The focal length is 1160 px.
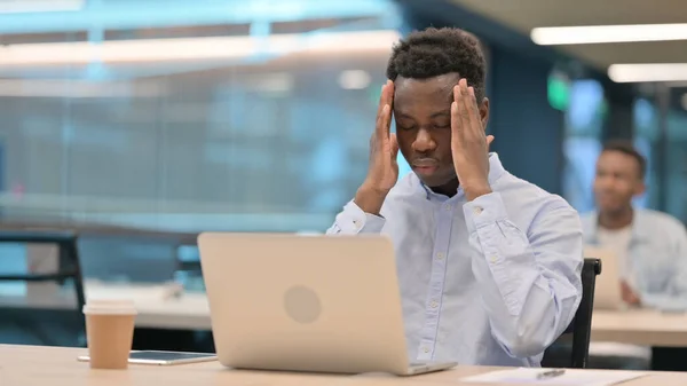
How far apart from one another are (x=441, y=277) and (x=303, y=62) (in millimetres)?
6236

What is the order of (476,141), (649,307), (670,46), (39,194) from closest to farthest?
(476,141) < (649,307) < (39,194) < (670,46)

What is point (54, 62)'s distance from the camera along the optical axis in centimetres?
831

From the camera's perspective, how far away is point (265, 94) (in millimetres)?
8406

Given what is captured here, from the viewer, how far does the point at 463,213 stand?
7.66ft

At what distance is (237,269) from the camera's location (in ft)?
5.91

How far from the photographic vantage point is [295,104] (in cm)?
843

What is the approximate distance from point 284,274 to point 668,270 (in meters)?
3.87

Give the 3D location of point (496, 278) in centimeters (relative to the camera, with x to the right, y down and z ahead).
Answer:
(28, 16, 211)

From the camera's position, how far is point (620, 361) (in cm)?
447

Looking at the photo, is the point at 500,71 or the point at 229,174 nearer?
the point at 229,174

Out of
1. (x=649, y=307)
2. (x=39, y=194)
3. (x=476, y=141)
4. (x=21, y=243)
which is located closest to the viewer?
(x=476, y=141)

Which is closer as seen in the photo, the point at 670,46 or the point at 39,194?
the point at 39,194

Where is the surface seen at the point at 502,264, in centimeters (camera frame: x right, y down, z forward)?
(29, 13, 211)

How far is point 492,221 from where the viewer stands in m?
2.13

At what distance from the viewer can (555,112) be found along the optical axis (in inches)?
435

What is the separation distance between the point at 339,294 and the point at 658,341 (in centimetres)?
194

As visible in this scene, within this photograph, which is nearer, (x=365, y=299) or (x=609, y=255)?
(x=365, y=299)

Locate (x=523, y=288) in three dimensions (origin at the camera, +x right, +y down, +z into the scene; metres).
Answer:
(0.33, 0.17, 2.10)

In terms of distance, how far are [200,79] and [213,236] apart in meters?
6.72

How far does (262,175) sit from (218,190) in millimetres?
337

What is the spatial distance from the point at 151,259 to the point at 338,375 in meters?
6.67

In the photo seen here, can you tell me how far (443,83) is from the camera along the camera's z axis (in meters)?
2.25
